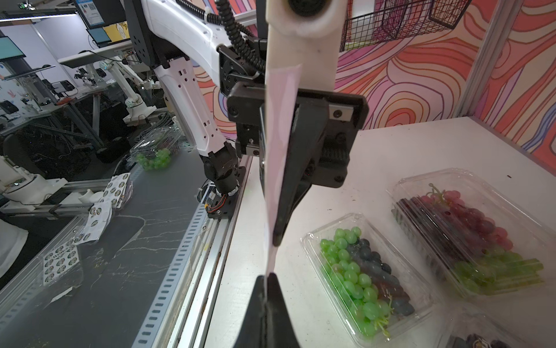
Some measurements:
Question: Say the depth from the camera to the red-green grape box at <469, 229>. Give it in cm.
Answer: 31.6

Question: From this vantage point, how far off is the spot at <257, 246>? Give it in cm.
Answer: 43.8

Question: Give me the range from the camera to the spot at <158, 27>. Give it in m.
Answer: 0.314

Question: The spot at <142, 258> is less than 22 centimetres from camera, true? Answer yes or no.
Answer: no

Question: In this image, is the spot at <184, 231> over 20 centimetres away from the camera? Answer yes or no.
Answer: yes

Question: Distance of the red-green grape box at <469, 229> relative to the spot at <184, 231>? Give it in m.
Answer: 0.581

